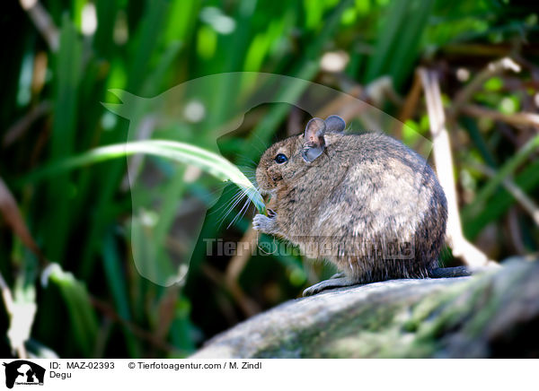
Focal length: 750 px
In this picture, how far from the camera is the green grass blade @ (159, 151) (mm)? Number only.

475

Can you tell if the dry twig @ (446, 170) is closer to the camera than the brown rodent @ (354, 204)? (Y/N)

N

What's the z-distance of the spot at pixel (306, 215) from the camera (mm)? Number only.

428

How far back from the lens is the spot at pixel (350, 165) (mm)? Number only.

403

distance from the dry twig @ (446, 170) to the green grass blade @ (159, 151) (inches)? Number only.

7.1

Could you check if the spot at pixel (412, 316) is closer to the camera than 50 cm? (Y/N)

Y

